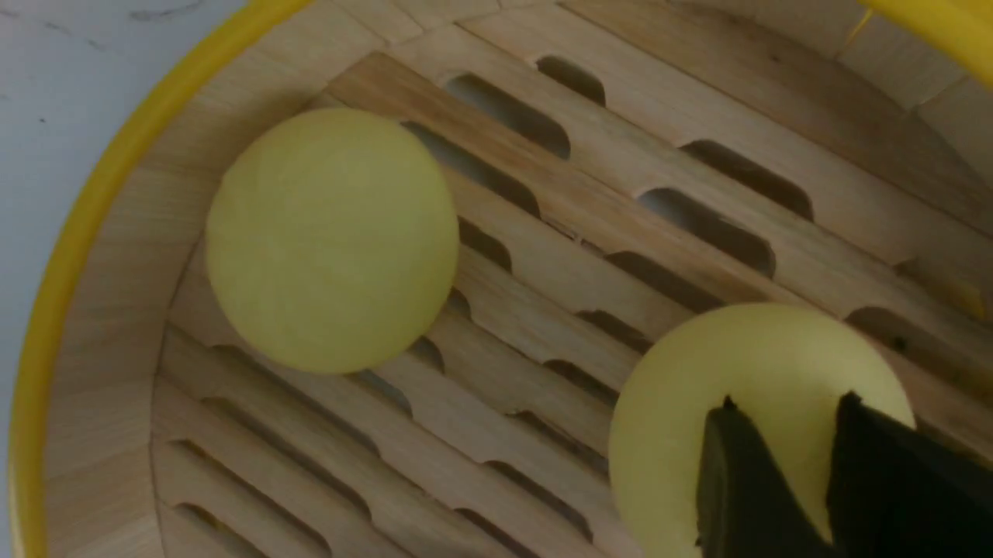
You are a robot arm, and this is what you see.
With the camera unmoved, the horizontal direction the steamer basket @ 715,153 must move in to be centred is left.
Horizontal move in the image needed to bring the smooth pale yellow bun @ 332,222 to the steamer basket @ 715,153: right.
